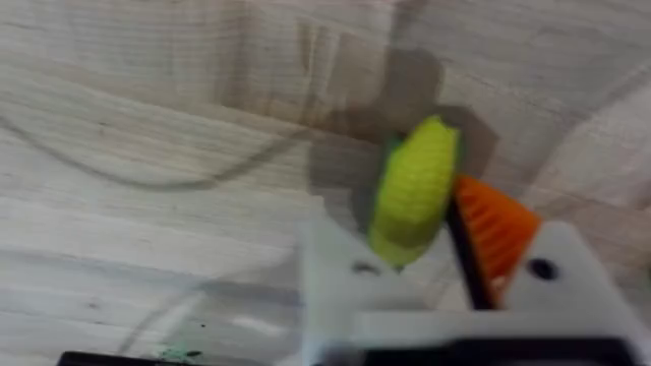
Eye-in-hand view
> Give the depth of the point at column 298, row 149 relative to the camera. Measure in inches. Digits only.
7.1
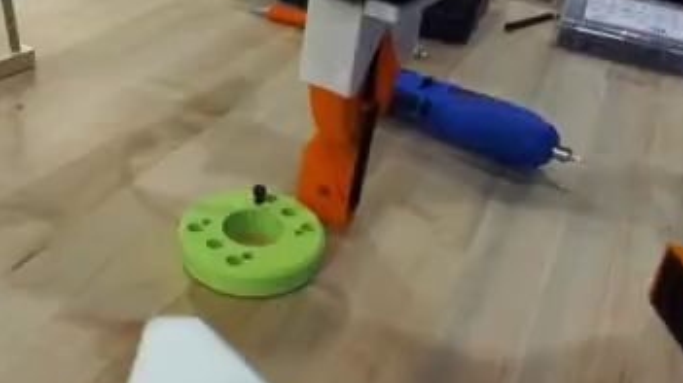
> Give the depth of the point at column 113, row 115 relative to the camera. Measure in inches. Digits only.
22.2
